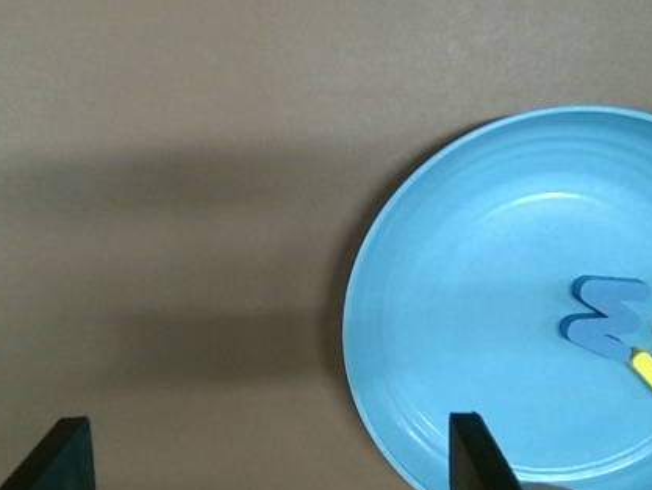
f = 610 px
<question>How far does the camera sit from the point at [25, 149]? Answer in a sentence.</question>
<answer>The point at [25, 149] lies at roughly 11.1 inches from the camera.</answer>
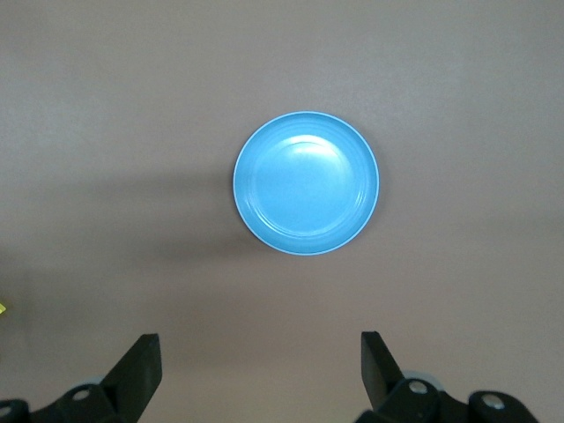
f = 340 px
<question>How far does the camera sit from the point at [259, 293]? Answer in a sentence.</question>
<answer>The point at [259, 293] lies at roughly 20.7 inches from the camera.</answer>
